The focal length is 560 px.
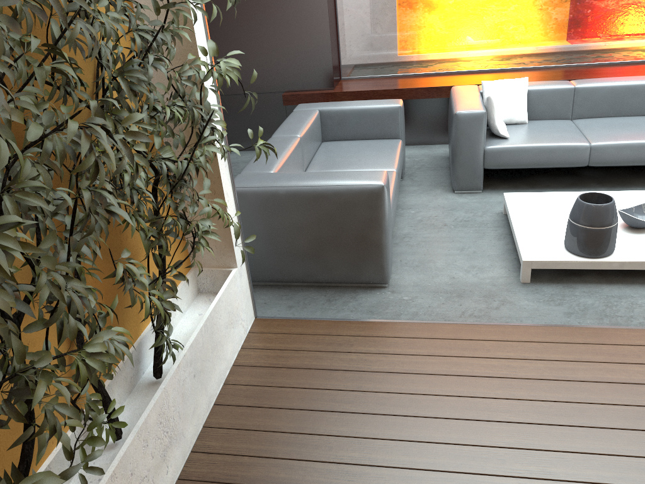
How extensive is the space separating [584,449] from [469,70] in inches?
173

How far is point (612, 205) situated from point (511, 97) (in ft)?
6.07

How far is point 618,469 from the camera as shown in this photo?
6.68 feet

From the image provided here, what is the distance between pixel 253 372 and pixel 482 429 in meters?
1.08

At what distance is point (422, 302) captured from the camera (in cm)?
314

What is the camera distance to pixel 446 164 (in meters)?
5.08

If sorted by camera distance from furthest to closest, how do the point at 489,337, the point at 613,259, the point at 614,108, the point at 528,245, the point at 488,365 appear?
the point at 614,108
the point at 528,245
the point at 613,259
the point at 489,337
the point at 488,365

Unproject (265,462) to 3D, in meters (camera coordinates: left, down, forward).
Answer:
(0.23, 0.87, 2.21)

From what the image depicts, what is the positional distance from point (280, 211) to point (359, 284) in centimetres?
65

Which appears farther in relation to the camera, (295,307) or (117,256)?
(295,307)

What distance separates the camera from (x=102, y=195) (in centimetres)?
129

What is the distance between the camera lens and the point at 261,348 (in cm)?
287

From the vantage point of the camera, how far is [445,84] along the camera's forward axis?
530cm

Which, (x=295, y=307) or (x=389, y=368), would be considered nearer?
(x=389, y=368)

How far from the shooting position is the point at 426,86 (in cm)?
533

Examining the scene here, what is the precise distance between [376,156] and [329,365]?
2.02m

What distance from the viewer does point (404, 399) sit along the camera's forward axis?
2.46 metres

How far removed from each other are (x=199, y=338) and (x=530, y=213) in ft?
7.76

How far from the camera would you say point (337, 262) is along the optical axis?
325cm

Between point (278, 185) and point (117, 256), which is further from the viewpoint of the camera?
point (278, 185)

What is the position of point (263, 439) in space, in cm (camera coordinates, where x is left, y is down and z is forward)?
(24, 82, 232)

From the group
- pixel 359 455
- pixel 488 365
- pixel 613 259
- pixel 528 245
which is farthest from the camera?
pixel 528 245

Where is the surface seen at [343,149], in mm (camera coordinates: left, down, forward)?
(-169, -738, 4467)
